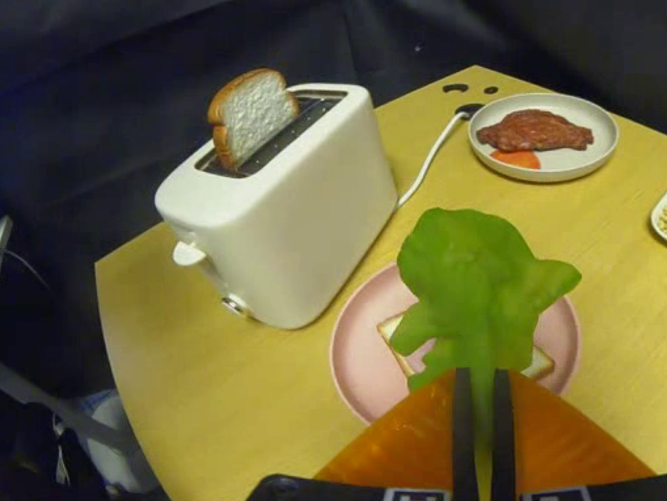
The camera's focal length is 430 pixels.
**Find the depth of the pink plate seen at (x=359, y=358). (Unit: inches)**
That's 13.8in.

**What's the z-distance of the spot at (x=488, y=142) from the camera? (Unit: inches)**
I'd estimate 20.7in.

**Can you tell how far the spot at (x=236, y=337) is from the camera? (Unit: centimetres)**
Around 43.4cm.

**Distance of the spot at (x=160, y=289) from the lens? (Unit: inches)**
About 20.7in.

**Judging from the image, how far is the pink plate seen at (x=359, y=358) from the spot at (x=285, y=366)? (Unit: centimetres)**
I'd say 8.1cm.

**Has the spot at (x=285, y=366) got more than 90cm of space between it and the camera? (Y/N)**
N

